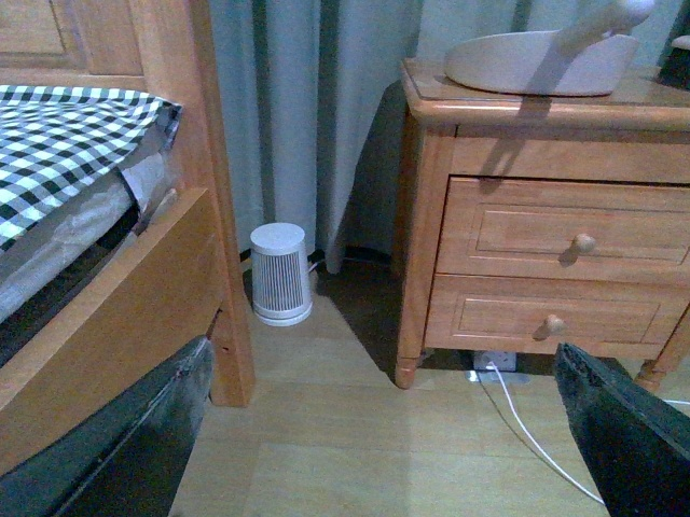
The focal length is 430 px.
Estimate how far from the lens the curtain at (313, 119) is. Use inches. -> About 32.4 inches from the camera.
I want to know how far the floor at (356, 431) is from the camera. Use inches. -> It's roughly 27.3 inches from the lens.
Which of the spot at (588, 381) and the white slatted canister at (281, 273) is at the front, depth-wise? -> It's the spot at (588, 381).
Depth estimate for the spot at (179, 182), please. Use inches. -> Maybe 19.5 inches.
